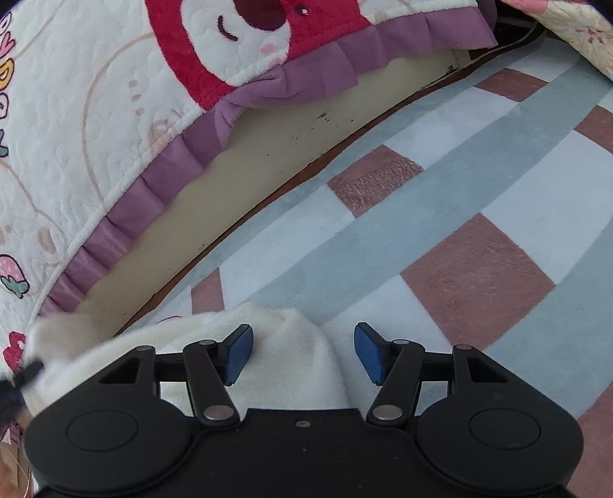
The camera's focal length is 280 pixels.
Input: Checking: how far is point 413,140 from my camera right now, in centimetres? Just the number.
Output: 22.3
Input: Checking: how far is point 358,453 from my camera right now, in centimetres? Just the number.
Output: 4.6
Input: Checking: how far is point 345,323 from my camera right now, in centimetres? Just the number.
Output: 17.4
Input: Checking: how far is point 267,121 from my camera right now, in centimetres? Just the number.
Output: 24.5
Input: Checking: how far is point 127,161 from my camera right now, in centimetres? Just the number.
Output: 22.0
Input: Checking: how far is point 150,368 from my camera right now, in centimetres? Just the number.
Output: 7.5
